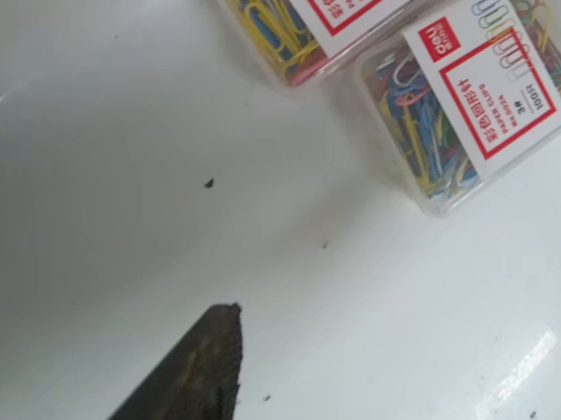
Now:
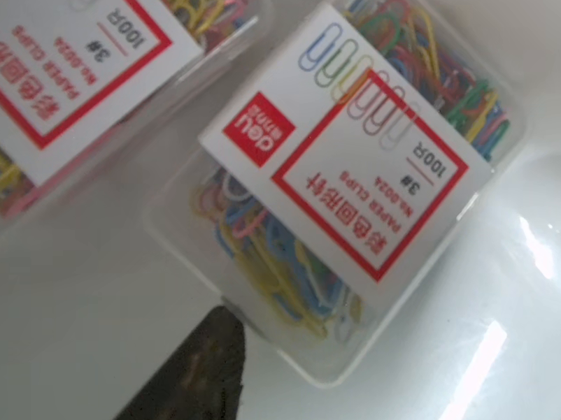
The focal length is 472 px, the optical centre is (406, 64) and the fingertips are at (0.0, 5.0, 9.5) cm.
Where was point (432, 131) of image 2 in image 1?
[540, 79]
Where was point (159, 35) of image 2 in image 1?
out of view
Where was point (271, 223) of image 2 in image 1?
[423, 103]
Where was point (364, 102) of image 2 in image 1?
[504, 46]
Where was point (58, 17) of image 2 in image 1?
out of view
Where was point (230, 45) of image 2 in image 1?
out of view
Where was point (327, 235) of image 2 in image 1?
[462, 118]
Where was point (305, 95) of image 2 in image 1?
[470, 29]
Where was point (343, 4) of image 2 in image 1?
out of view
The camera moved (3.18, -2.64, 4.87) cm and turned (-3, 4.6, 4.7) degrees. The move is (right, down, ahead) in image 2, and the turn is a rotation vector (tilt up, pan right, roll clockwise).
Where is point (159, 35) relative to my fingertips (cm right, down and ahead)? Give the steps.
In image 1: out of view, so can't triangulate
Depth by eye ≈ 9.0 cm
Right of the camera = (x - centre x) × depth / focal length = (159 - 406) × 9.0 / 472 = -4.7 cm
Down from the camera = (y - centre y) × depth / focal length = (35 - 64) × 9.0 / 472 = -0.6 cm
Offset = (right, down, depth) - fingertips = (-4.7, -0.6, 9.0) - (0.0, 5.0, 9.5) = (-4.7, -5.6, -0.5) cm
Would closing now pinch that exact spot? no
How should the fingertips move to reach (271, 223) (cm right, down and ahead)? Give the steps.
In image 1: (423, 103)
Lens distortion: small
With the camera's turn undone = (423, 103) rotated by (3, -4.6, -4.7) degrees = (387, 78)
Parallax in y = 78 - 223 = -145 px
Pixels from centre = 78 - 64 = 14 px
Depth = (focal length × move down - pixels from centre × move ahead) / parallax = (472 × (-2.64) - 14 × 4.87) / (-145) = (-1246.08 - 68.18) / (-145) = -1314.26 / (-145) = 9.1 cm
Right of the camera ≈ -2.6 cm
Down from the camera ≈ 2.9 cm
Offset = (right, down, depth) - fingertips = (-2.6, 2.9, 9.1) - (0.0, 5.0, 9.5) = (-2.6, -2.1, -0.4) cm
Would closing now pinch that exact spot? no
